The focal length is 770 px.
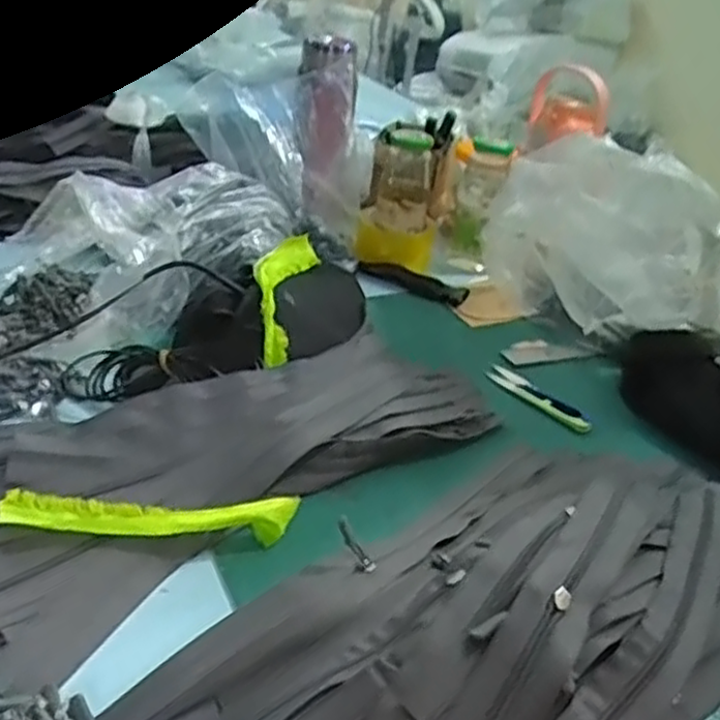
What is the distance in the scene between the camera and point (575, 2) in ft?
8.079

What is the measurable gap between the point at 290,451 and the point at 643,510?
0.244m

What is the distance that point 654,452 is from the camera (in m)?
0.671

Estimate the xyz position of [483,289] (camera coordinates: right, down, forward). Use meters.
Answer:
(0.142, -0.081, 0.881)

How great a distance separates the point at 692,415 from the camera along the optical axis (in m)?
0.676

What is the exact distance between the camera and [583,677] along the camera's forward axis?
41.2 cm

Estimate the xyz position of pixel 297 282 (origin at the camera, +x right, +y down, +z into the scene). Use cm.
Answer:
(-5.8, -7.1, 70.9)

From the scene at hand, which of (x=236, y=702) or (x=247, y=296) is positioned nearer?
(x=236, y=702)

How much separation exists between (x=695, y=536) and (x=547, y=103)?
2.011ft

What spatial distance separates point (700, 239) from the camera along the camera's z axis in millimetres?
711

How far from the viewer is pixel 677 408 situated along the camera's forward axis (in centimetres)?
68.4

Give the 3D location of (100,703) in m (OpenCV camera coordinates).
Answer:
(-0.141, 0.187, 0.418)

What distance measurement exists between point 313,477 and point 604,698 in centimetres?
24.9

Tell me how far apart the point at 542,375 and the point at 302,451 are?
29.9 centimetres

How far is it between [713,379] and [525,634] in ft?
1.261

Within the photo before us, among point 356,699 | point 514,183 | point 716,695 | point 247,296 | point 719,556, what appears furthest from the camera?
point 514,183

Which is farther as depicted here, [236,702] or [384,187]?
[384,187]

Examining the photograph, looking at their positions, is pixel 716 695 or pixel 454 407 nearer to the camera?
pixel 716 695

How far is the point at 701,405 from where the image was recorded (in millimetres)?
672

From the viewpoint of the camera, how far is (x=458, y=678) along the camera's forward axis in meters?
0.388

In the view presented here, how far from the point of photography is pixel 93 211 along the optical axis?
702 mm

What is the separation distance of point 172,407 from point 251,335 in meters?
0.098

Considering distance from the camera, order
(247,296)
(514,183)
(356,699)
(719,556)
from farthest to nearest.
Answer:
(514,183) → (247,296) → (719,556) → (356,699)
